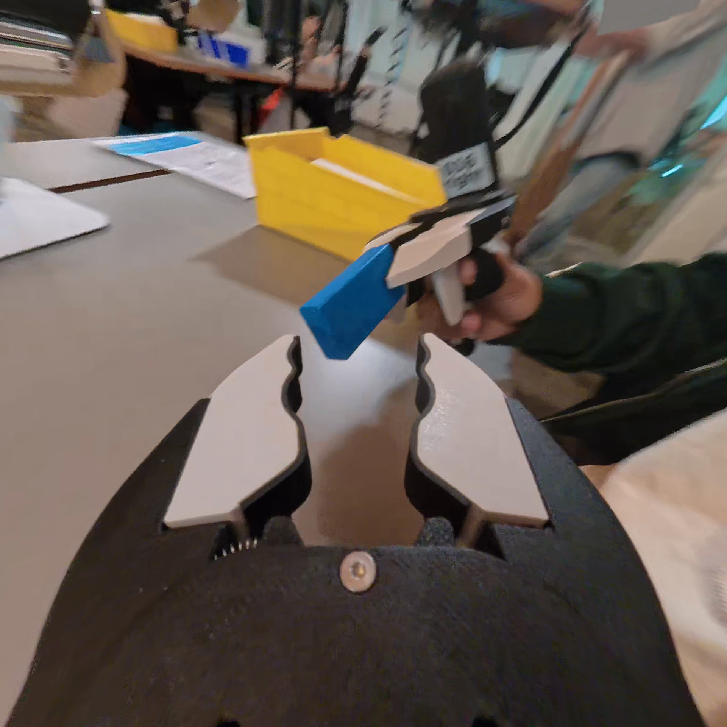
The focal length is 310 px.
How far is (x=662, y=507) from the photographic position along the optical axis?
22.1 cm

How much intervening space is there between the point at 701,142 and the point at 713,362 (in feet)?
14.206

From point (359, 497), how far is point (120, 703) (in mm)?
168

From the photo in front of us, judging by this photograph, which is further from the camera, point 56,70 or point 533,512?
point 56,70

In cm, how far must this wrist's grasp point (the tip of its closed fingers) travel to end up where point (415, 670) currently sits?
11.6

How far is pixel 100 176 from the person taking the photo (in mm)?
431

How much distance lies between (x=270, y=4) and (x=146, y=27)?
1.513m

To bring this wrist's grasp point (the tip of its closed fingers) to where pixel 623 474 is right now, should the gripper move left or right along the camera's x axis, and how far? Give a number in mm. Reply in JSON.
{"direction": "right", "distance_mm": 213}

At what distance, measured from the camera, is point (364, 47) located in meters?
3.091

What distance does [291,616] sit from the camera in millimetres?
45

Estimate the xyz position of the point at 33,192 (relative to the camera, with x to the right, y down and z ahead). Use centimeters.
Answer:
(-38.3, -19.8, 35.4)

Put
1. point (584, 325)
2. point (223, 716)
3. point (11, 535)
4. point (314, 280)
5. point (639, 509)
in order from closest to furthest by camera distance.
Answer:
point (223, 716)
point (11, 535)
point (639, 509)
point (584, 325)
point (314, 280)

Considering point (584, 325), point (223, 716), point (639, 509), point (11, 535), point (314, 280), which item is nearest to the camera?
point (223, 716)

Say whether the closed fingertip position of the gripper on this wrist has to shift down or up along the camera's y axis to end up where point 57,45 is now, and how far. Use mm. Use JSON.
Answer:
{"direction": "up", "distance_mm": 247}

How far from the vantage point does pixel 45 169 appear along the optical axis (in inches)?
16.11

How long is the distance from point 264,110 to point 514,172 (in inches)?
146.06

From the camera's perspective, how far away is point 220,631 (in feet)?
0.143

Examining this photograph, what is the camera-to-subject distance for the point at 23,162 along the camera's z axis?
40.9 cm

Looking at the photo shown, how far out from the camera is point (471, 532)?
0.213 ft

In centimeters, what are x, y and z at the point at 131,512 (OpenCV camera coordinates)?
(-4.7, 3.1, 6.2)

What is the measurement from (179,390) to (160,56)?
233.3 centimetres

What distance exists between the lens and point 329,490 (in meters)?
0.196

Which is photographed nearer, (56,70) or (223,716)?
(223,716)

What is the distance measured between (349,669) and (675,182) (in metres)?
4.695

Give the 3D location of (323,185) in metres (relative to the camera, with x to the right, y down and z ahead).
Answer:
(-0.048, -0.213, 0.365)

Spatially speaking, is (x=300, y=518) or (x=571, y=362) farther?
(x=571, y=362)

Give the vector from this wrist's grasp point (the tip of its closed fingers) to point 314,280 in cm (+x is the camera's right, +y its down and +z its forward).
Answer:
(-5.8, -9.1, 22.5)
